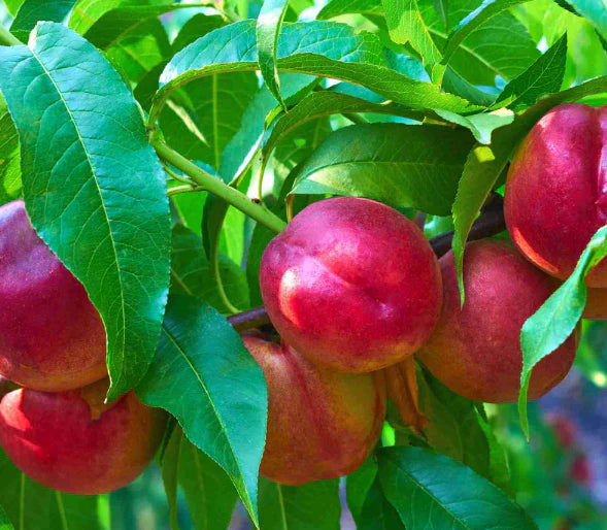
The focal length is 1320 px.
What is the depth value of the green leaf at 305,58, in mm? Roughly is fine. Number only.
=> 440
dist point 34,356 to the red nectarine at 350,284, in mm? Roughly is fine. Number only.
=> 113
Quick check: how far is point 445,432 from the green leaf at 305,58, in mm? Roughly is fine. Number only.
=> 182
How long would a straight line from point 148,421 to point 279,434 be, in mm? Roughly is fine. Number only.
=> 54
